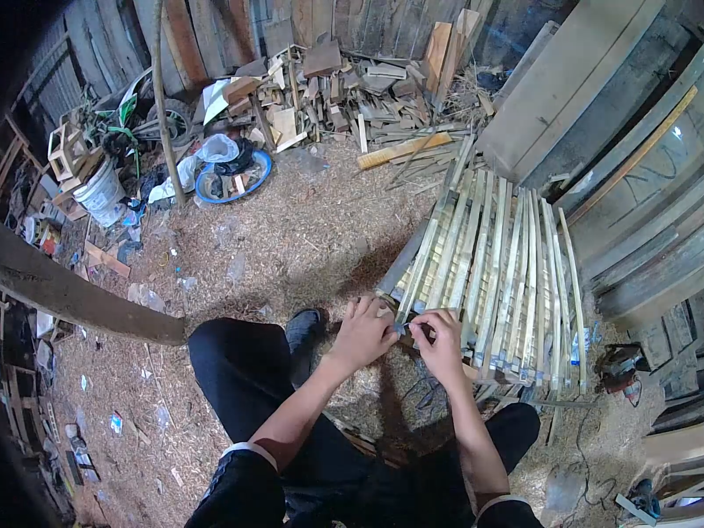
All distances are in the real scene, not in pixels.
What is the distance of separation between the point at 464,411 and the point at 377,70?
5.181ft

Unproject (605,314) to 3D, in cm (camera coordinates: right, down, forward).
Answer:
(107.5, 21.4, 76.3)

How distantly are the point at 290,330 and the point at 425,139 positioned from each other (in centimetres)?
102.8

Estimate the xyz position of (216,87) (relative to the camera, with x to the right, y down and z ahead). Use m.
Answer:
(-0.822, -1.006, 1.183)

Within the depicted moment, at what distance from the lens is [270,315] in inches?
34.71

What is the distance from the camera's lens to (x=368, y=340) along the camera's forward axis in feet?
1.392

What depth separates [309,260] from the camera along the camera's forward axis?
98.4 cm

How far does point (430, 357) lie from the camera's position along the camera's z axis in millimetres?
422

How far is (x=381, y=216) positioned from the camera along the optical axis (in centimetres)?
104.2

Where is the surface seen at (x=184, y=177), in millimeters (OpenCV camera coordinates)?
(-888, -445, 1169)

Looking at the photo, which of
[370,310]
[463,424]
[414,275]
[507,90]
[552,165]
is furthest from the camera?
[507,90]

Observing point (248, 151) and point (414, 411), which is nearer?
point (414, 411)

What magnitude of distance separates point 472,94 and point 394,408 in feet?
5.178

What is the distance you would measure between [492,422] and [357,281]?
633mm

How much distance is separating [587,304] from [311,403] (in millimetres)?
1134

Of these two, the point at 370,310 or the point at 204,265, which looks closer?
the point at 370,310

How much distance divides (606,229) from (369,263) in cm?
97.8

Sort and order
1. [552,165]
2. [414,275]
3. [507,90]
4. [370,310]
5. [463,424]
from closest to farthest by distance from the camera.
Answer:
[463,424], [370,310], [414,275], [552,165], [507,90]

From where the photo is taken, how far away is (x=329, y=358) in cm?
40.4

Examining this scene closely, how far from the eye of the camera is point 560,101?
28.08 inches

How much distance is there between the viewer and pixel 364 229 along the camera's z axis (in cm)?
101.7

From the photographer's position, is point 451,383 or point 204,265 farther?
point 204,265

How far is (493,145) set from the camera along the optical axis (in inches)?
43.17
